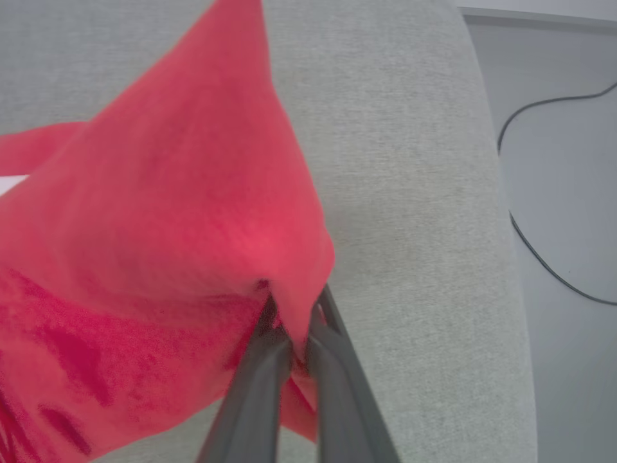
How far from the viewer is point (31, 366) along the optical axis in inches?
6.42

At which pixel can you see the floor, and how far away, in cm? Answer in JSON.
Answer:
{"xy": [589, 224], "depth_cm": 72.1}

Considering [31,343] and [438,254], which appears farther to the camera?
[438,254]

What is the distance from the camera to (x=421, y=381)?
217 mm

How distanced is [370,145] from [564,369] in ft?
2.363

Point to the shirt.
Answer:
[137, 244]

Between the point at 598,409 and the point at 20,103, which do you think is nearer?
the point at 20,103

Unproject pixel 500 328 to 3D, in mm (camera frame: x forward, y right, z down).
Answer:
(234, 139, 71)

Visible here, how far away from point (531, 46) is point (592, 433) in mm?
865

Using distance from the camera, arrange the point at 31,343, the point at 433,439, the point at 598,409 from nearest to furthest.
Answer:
the point at 31,343 → the point at 433,439 → the point at 598,409

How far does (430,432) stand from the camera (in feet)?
0.702

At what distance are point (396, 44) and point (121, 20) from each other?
212 mm

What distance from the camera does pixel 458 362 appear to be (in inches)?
8.80

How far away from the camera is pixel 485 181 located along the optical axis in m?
0.252

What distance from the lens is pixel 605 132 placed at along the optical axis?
763 mm

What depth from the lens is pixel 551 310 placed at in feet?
2.201

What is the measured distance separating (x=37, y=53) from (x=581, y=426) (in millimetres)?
998

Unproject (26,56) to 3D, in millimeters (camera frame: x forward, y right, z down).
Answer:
(199, -194, -121)

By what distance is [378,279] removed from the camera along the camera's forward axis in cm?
21.9
